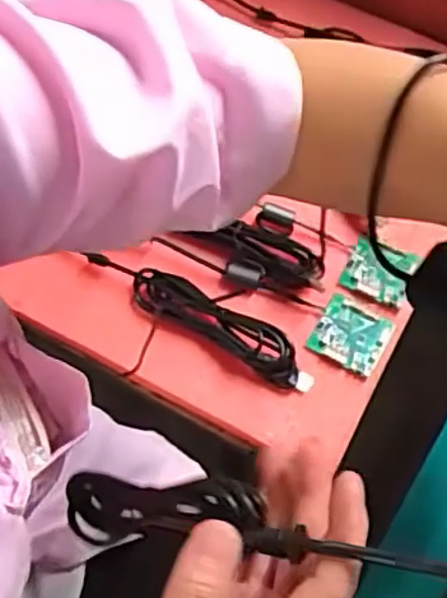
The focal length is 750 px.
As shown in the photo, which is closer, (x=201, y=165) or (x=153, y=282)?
(x=201, y=165)

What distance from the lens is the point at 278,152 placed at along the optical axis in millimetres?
297

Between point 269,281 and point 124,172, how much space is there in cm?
40.9

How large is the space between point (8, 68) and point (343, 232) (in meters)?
0.474

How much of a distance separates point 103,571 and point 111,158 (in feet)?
0.996

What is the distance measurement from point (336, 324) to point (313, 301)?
28 millimetres

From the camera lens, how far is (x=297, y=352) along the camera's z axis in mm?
632

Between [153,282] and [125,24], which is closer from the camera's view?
[125,24]

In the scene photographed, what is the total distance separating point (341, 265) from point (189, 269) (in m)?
0.135

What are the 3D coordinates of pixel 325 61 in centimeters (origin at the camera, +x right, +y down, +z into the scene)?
(4.1, -9.5, 31.1)

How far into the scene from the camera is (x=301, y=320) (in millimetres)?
649

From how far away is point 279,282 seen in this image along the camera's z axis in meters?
0.659

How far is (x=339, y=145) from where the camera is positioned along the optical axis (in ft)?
1.011

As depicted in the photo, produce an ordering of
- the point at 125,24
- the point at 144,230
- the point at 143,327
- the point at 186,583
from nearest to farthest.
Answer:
the point at 186,583, the point at 125,24, the point at 144,230, the point at 143,327

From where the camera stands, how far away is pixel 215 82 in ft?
0.955

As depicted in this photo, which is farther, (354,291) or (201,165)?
(354,291)

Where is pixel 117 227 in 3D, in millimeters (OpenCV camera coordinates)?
(-44, -29, 319)

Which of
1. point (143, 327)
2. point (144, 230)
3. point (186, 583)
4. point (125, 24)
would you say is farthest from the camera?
point (143, 327)

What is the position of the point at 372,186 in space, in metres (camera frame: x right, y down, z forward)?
(0.060, -0.045, 0.307)

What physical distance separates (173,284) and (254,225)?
92 mm

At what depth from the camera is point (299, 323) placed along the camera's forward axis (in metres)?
0.647

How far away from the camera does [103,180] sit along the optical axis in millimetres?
260

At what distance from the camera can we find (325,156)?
1.032 feet
